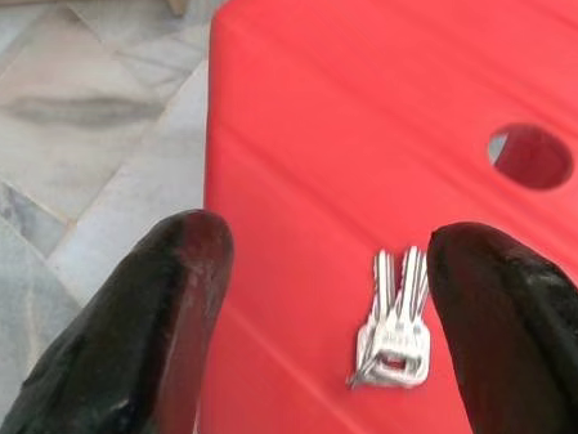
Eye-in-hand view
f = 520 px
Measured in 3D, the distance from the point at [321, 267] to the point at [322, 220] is 0.019 metres.
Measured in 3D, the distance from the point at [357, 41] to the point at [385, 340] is 0.133 metres.
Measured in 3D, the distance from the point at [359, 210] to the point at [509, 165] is 0.065 metres.
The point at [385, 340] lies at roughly 0.170 metres from the camera.
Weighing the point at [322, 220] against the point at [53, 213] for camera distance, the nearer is the point at [322, 220].
